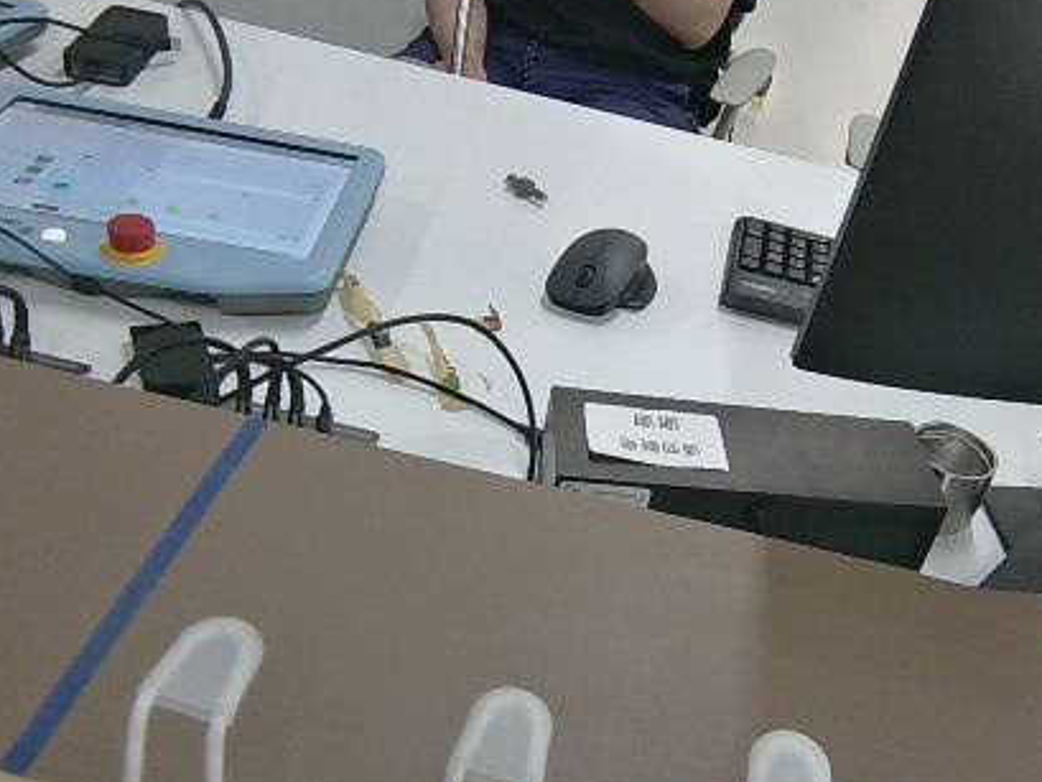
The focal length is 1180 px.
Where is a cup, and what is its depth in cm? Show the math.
Location: (961, 459)
Edges: (952, 427), (972, 514)
Size in pixels = √((972 − 952)² + (514 − 427)²) = 89 px
Actual size ≈ 5.9 cm
Depth = focal length × actual size ÷ size in pixels = 1180 × 5.9 ÷ 89 = 78.2 cm
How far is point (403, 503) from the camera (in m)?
0.53
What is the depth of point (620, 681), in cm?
47.5
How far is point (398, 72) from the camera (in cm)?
113.7
